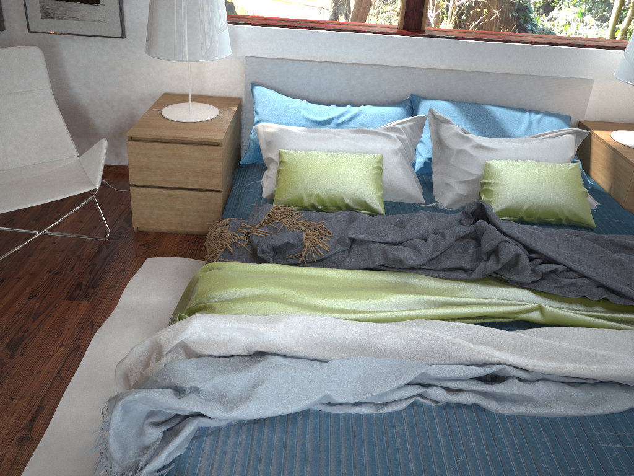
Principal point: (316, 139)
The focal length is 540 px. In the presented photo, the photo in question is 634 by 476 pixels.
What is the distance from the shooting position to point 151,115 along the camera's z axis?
262cm

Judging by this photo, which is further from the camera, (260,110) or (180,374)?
(260,110)

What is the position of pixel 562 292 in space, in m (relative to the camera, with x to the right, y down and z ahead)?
(0.78, 0.49, 1.72)

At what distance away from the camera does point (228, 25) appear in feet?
9.32

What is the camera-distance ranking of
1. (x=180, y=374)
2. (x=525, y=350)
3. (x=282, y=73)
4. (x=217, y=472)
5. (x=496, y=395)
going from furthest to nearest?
1. (x=282, y=73)
2. (x=525, y=350)
3. (x=496, y=395)
4. (x=180, y=374)
5. (x=217, y=472)

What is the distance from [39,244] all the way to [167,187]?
2.03 feet

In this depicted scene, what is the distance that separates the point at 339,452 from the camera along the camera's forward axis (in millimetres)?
1256

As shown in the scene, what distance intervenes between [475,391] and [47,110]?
2.26m

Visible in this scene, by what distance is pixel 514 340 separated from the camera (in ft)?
5.13

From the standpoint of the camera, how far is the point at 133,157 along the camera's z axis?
244 cm

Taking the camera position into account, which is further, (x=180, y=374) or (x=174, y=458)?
(x=180, y=374)

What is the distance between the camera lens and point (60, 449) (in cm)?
152

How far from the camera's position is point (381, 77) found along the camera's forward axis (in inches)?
114

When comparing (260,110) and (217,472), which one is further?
(260,110)

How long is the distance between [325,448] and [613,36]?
106 inches

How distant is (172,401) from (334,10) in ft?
7.20

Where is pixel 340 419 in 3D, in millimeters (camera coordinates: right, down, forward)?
(59, 693, 1339)

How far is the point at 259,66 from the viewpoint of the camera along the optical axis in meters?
2.88

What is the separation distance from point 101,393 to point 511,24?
2584mm

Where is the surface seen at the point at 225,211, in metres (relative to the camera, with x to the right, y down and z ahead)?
(-0.41, 0.32, 2.42)

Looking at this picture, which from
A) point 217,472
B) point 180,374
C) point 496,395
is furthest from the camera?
point 496,395

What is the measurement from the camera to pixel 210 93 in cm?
298

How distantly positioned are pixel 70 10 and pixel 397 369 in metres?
2.38
